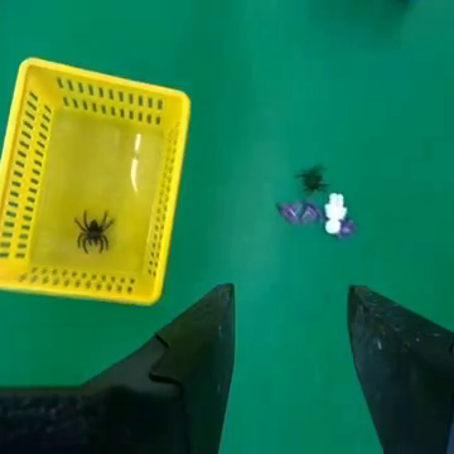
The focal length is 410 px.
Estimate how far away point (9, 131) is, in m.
0.262
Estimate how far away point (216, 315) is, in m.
0.084
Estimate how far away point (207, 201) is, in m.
0.351
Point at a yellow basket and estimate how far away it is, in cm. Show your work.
Position in the image: (38, 139)
Edge pixels: (67, 296), (110, 76)
Span in pixels = √((110 − 67)² + (296 − 76)²) = 224 px
Physical span ≈ 15.2 cm
Distance from the camera = focal length × physical span / span in pixels = 410 × 15.2 / 224 = 27.8 cm
